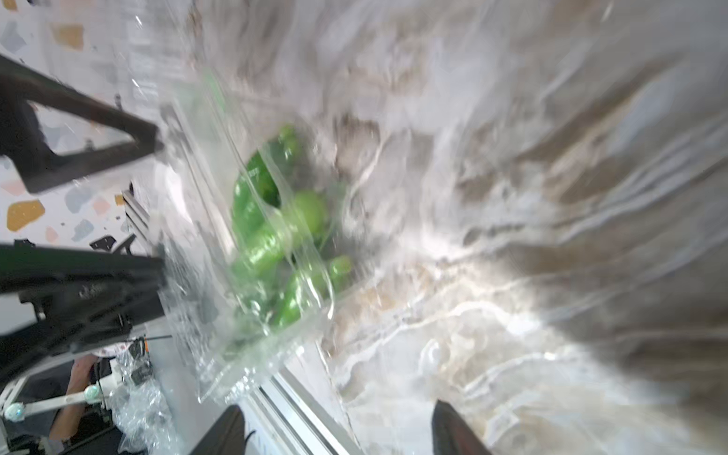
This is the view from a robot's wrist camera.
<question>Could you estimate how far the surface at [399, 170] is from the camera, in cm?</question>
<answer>Maybe 15.2 centimeters.</answer>
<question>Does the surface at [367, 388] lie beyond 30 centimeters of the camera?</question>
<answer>Nope</answer>
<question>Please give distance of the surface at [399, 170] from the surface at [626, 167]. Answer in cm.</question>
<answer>roughly 8.0 centimeters</answer>
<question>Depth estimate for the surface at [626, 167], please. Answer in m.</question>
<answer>The surface at [626, 167] sits about 0.099 meters away.</answer>
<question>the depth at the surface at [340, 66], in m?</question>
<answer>That's 0.166 meters.</answer>
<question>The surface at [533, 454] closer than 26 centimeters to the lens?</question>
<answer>Yep</answer>
